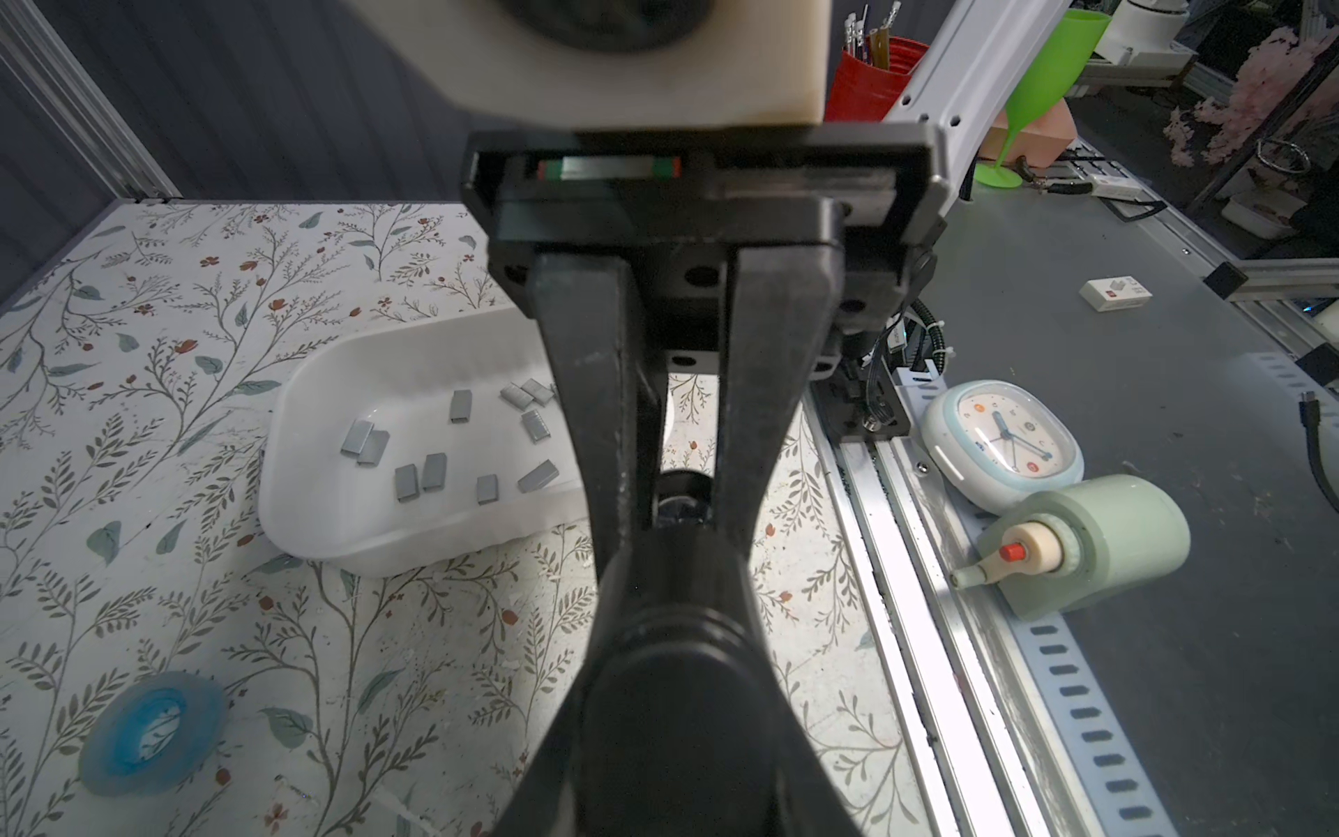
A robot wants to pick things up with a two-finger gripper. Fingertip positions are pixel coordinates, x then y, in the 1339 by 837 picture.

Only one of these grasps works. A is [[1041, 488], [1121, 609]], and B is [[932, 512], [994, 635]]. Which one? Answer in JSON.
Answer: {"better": "A", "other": "misses"}

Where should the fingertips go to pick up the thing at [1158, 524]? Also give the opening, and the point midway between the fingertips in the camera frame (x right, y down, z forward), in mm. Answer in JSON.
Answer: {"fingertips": [[1023, 482], [1112, 615]], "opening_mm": 77, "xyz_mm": [230, 68, 275]}

